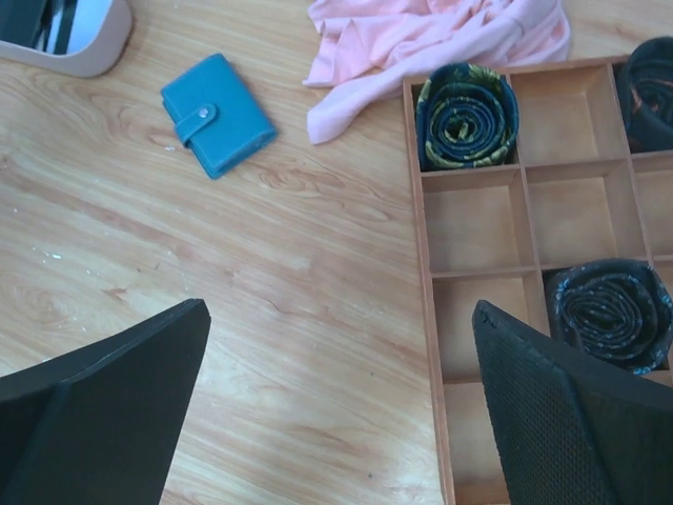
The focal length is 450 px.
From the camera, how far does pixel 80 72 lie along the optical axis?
469 millimetres

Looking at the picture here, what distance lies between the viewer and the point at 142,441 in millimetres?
107

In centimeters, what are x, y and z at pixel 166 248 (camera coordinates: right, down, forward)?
(-16.1, -0.4, 43.6)

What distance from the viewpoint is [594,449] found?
0.234ft

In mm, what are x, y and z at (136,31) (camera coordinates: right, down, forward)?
(-214, -237, 488)

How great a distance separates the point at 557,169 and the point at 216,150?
0.305 meters

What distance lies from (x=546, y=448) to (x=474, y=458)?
1.022ft

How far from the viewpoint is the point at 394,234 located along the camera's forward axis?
1.345 feet

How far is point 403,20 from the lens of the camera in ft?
1.351

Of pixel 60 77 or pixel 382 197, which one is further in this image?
pixel 60 77

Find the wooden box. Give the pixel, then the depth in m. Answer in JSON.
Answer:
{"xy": [469, 227], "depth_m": 0.398}

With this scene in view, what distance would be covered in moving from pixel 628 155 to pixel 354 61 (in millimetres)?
252

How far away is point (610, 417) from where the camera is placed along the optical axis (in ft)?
0.219

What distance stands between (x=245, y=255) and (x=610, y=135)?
335 mm

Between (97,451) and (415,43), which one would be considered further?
(415,43)

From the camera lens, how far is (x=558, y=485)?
0.084 m

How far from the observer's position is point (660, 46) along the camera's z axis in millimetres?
334
